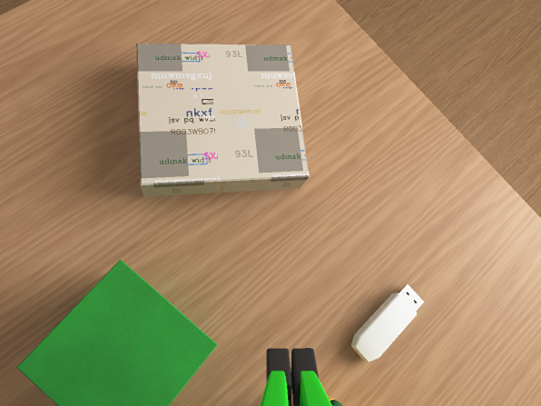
Operator: From where this photo was taken, how far away is the plug at <386, 323>? Answer in a sentence.
Robot: The distance between the camera and the plug at <386, 323> comes out to 0.256 m.
Operator: From the camera's point of view, is the cube at <118, 356> or the box at <218, 119> farther away? Use a full sentence.
Robot: Of the box at <218, 119> and the cube at <118, 356>, the one with the larger depth is the box.
Operator: depth check: the spot at <266, 318> vs the spot at <514, 236>, which is farther
Use a full sentence.
Robot: Looking at the spot at <266, 318> and the spot at <514, 236>, the one further back is the spot at <514, 236>.
Operator: How far is the spot at <452, 173> to the cube at <118, 356>? Use a full sentence.
Robot: distance from the spot at <452, 173> to the cube at <118, 356> is roughly 0.236 m
Operator: quick q: the spot at <452, 173> under 0.15 m from the cam? True or false?
Robot: false
Operator: Estimate how far from the lens the spot at <36, 164> is. Tell me briefly.
Robot: The spot at <36, 164> sits 0.251 m from the camera.
Operator: From the camera, how far is the spot at <180, 350>? Use a full sentence.
Robot: The range from the camera to the spot at <180, 350> is 0.188 m.
